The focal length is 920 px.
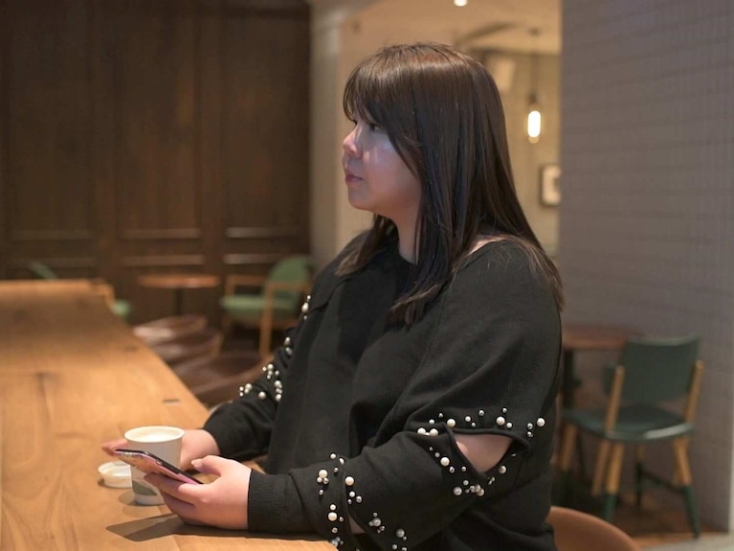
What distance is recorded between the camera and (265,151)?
8.63 metres

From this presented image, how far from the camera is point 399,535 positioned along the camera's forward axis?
124 cm

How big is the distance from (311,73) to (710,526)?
584 cm

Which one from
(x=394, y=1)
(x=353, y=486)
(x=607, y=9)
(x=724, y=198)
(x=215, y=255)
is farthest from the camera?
(x=215, y=255)

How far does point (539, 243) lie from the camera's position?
1399mm

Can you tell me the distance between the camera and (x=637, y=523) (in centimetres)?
413

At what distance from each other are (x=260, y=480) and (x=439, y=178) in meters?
0.50

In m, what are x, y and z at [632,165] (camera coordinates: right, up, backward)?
(1.31, 0.54, -4.53)

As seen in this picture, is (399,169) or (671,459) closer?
(399,169)

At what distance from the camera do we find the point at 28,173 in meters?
7.83

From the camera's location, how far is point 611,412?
3.78 meters

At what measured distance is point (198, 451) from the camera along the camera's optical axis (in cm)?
153

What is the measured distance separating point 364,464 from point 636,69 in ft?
12.2

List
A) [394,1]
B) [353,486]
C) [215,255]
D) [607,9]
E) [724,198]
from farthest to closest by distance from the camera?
1. [215,255]
2. [394,1]
3. [607,9]
4. [724,198]
5. [353,486]

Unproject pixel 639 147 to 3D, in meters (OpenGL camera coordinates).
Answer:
(1.32, 0.62, -4.47)

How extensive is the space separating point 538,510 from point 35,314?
2.87m

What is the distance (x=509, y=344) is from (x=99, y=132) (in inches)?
290

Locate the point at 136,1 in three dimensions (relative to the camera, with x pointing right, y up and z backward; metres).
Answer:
(-2.03, 2.41, -8.04)

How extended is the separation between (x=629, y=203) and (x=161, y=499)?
367 centimetres

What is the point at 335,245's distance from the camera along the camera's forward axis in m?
8.11

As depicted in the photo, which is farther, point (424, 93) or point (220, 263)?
point (220, 263)

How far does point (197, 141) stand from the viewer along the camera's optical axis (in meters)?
8.36

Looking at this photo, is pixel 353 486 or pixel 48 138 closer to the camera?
pixel 353 486
